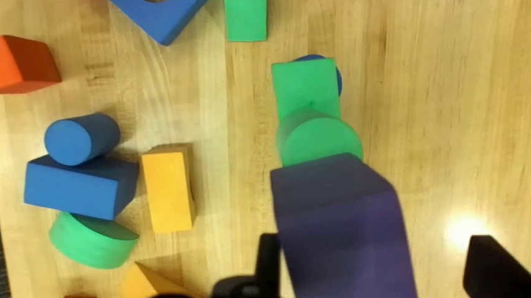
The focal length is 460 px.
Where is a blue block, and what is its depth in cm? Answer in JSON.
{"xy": [90, 189], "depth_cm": 38.6}
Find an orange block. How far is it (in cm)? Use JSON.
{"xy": [9, 62], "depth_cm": 35.3}
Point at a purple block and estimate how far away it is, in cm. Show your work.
Position in the image: (336, 202)
Endpoints: (290, 276), (409, 254)
Apparent span = sqrt((409 - 290)^2 + (276 - 254)^2) = 121 px
Real span: about 3.8 cm
Depth = focal length * real span / apparent span = 460 * 3.8 / 121 = 14.4 cm
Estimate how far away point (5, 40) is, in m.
0.35
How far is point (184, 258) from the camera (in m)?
0.49
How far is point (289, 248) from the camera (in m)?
0.14
